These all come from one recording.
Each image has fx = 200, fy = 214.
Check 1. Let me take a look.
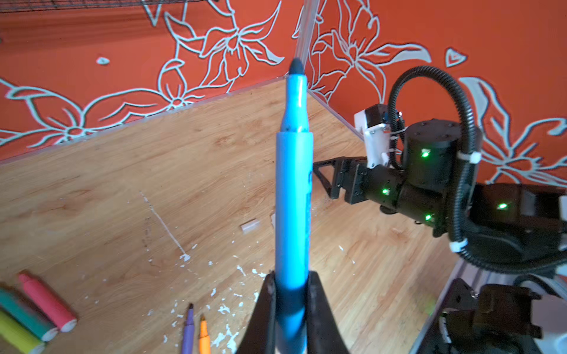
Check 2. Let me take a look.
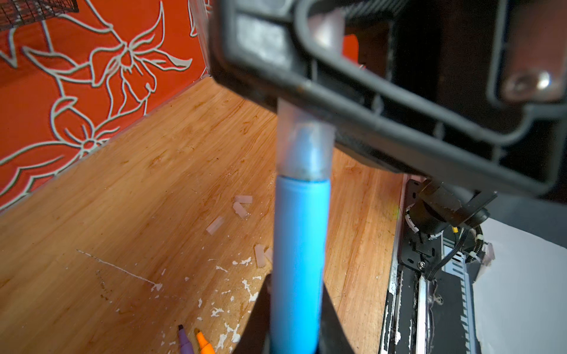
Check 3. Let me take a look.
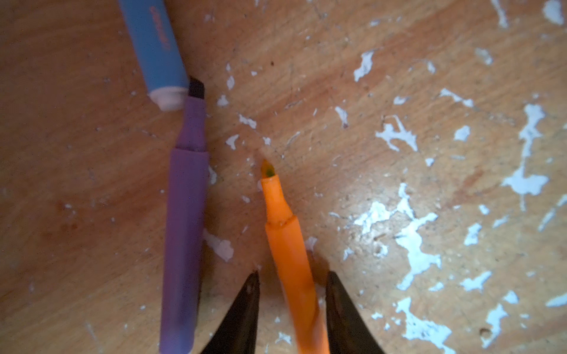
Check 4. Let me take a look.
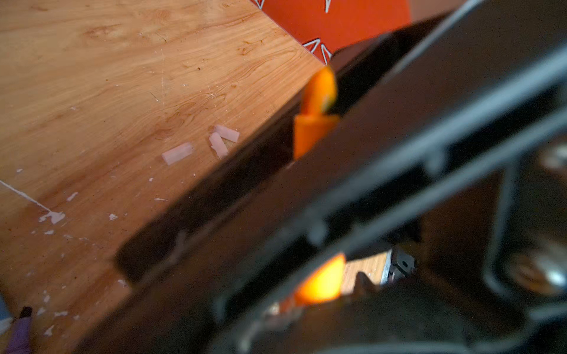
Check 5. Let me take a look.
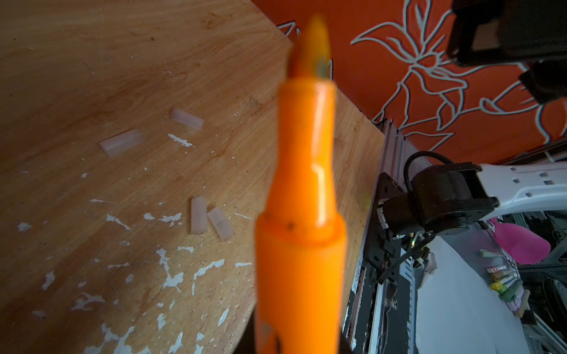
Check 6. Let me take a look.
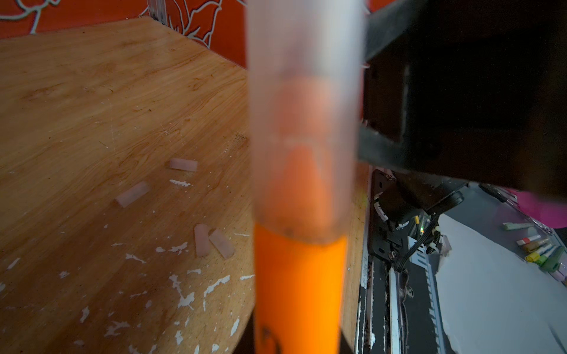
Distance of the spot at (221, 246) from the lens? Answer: 248 millimeters
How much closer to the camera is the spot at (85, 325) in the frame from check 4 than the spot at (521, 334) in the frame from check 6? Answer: 149 millimeters
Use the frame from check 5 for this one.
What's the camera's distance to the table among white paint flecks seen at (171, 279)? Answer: 186 millimeters
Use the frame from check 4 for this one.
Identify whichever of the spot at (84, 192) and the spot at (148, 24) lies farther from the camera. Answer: the spot at (148, 24)
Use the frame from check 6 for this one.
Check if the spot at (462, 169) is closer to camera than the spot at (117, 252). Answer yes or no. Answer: yes
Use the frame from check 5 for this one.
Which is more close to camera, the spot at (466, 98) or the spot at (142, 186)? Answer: the spot at (142, 186)
